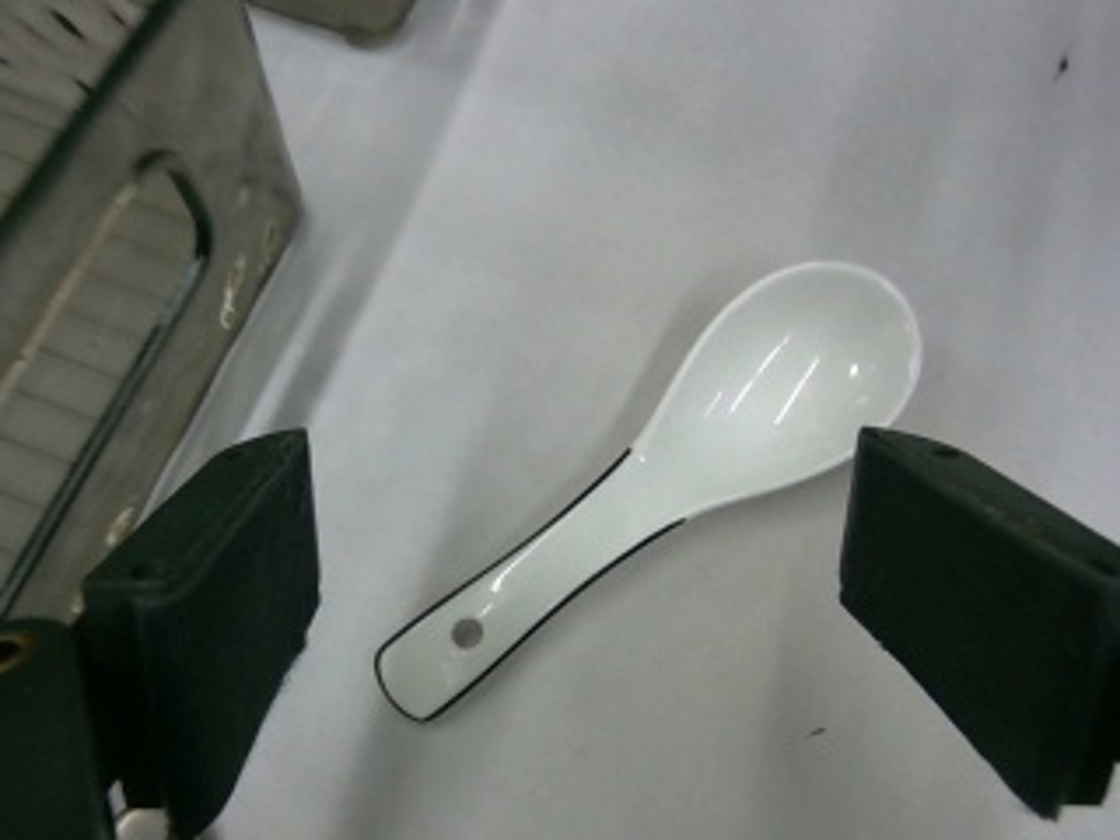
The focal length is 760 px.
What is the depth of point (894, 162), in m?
0.203
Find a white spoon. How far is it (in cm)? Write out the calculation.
Location: (796, 376)
Edges: (389, 698), (898, 292)
Size in pixels = √((898 − 389)² + (698 − 292)²) = 651 px
Real size ≈ 13.5 cm
Depth = focal length × real size ÷ size in pixels = 760 × 13.5 ÷ 651 = 15.8 cm
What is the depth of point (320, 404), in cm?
16.9
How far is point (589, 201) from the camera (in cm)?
19.2
